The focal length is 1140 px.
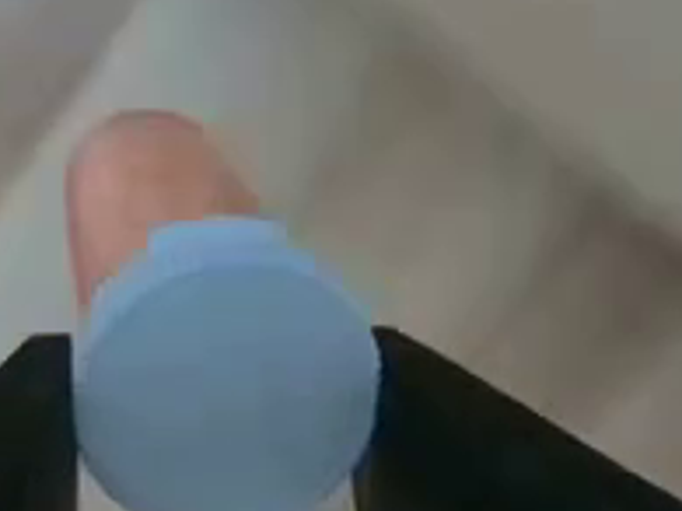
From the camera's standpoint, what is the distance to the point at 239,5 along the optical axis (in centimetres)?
22.5

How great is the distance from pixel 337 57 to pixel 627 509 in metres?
0.165

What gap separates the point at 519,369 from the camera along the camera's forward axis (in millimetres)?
250

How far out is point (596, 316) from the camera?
0.816ft

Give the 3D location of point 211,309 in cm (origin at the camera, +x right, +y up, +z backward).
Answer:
(-1.1, -0.4, -9.3)

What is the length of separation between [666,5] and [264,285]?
12.0cm

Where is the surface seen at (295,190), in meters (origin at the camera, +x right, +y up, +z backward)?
(-0.010, 0.013, -0.235)

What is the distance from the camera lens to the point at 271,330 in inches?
3.73

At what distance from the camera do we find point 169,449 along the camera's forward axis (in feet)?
0.316

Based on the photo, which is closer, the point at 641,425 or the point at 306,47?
the point at 306,47

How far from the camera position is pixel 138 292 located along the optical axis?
91mm

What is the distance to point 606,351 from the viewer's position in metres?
0.251

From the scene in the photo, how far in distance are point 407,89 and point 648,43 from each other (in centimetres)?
5.5

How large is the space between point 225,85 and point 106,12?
2.8 centimetres

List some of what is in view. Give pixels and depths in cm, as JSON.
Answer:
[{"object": "vial", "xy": [222, 362], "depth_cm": 9.5}]

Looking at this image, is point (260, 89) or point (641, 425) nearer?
point (260, 89)

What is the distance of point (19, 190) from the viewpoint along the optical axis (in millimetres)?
227
